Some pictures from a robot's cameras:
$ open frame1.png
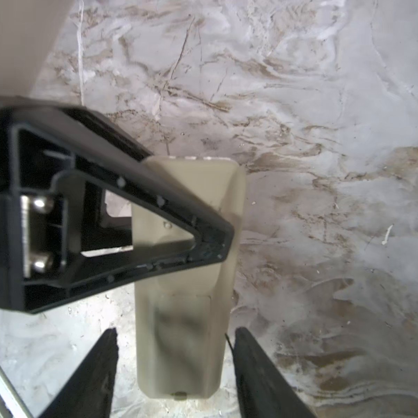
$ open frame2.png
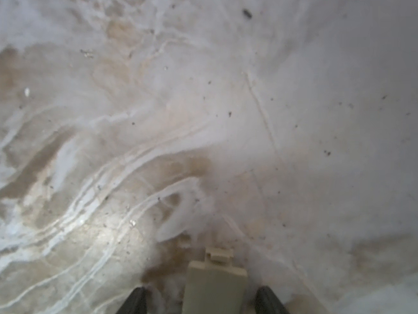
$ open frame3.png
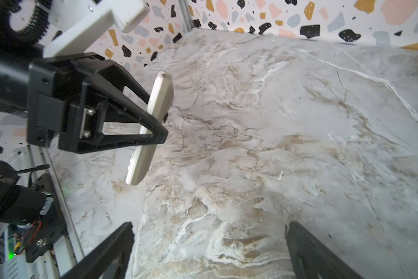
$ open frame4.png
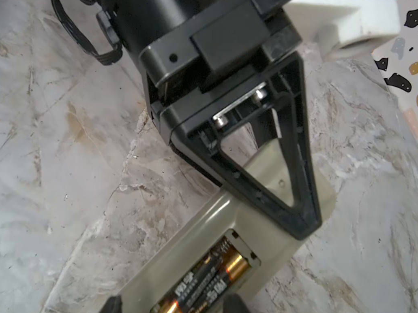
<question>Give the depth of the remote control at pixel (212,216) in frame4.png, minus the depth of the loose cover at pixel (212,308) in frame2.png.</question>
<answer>4.8 centimeters.</answer>
